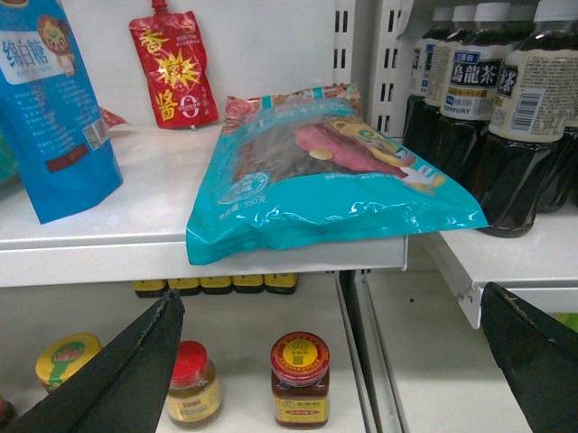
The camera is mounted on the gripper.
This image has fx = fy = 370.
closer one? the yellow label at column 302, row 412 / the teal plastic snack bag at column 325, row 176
The teal plastic snack bag is the nearer one.
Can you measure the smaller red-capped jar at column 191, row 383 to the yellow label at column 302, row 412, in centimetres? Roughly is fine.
That's roughly 14 centimeters.
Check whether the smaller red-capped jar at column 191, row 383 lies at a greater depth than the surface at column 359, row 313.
no
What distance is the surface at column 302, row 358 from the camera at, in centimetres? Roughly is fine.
43 centimeters or so.
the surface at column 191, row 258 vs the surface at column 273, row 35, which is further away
The surface at column 273, row 35 is more distant.
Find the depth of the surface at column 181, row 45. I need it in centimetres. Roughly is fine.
50 centimeters.
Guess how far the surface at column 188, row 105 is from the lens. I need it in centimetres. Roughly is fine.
Depth: 52 centimeters.
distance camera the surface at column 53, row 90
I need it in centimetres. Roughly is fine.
About 29 centimeters.
